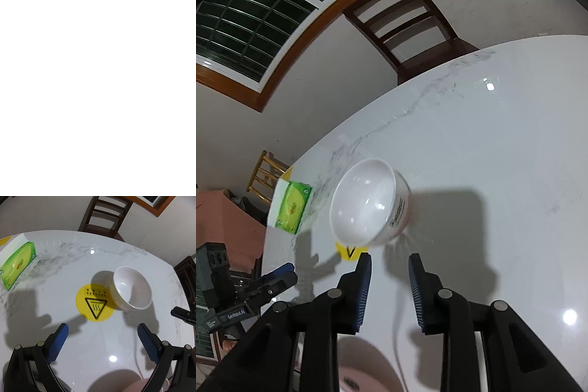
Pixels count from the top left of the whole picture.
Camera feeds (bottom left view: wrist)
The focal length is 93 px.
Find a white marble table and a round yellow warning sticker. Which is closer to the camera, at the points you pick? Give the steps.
White marble table: pixel (43, 289), depth ≈ 18.7 cm
Round yellow warning sticker: pixel (95, 302), depth ≈ 22.3 cm
Depths: 18.7 < 22.3
Closer: white marble table
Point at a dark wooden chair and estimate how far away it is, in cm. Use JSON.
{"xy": [100, 229], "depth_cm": 69.4}
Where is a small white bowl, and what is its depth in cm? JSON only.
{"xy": [131, 292], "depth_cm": 27.3}
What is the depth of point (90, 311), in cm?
21.0
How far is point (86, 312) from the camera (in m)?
0.206
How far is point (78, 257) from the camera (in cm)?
26.1
